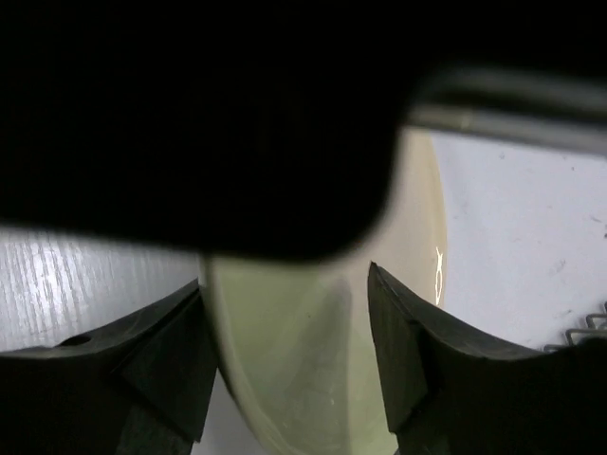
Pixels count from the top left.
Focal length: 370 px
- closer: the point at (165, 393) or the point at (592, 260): the point at (165, 393)
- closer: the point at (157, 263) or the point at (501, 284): the point at (157, 263)
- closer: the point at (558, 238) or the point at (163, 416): the point at (163, 416)
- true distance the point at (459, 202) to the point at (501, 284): 2.8in
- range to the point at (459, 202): 11.2in
